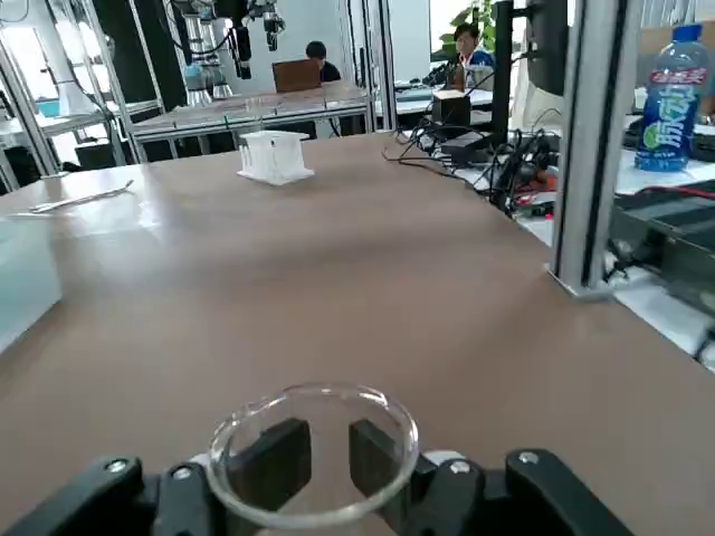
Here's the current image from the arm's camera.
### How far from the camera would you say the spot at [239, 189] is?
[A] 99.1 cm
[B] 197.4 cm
[A] 99.1 cm

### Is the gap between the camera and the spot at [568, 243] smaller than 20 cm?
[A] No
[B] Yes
[A] No

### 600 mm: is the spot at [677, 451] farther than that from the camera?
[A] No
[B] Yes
[A] No

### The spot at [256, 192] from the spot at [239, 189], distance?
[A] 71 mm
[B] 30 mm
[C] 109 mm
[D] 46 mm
[A] 71 mm

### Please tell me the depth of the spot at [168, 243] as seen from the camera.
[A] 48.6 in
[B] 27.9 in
[B] 27.9 in

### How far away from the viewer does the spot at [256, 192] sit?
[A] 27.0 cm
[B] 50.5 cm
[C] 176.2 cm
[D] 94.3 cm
[D] 94.3 cm

